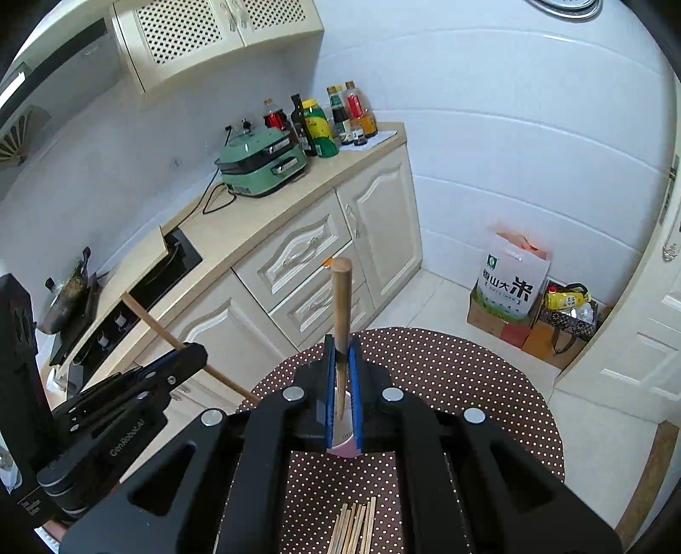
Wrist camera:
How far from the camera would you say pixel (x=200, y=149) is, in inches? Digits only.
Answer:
35.1
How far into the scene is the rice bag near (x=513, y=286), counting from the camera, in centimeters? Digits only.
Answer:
78.2
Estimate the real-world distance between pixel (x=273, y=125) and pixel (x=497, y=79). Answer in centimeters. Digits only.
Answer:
84.4
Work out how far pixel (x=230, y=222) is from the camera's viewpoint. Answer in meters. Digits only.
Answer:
0.758
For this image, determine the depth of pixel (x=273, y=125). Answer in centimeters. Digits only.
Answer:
91.8
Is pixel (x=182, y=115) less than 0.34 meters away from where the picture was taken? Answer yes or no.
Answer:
No
